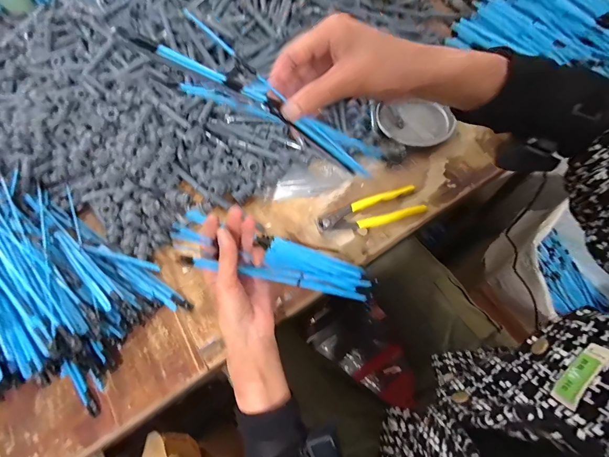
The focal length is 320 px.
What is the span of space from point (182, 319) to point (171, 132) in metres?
0.283

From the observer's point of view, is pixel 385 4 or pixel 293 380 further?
pixel 385 4

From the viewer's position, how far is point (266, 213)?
0.492 m

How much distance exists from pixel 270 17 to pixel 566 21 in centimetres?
53.3

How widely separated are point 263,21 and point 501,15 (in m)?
0.433

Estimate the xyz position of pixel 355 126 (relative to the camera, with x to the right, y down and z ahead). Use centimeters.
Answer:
(8.7, -17.3, 53.6)

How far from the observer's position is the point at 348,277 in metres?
0.429

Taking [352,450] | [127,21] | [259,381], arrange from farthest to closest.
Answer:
1. [127,21]
2. [352,450]
3. [259,381]

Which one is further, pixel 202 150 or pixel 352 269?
pixel 202 150

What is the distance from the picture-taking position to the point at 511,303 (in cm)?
65.2

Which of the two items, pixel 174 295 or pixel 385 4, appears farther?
pixel 385 4

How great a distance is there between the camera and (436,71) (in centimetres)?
26.7

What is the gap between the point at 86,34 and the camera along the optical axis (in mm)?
591

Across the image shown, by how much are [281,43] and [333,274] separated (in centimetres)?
41.1

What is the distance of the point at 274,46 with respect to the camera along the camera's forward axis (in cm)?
54.9

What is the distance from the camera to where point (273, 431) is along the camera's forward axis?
0.343 m

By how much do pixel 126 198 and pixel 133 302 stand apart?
0.540 feet

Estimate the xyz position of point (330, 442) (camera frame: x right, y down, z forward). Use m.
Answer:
(0.027, 0.222, 0.328)

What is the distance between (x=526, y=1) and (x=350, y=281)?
2.036 feet

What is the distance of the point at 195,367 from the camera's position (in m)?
0.401

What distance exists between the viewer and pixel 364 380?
109.4 cm

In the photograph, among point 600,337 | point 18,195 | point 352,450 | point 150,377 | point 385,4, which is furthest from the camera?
point 385,4

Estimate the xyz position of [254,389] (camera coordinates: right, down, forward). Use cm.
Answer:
(-5.3, 16.9, 33.2)
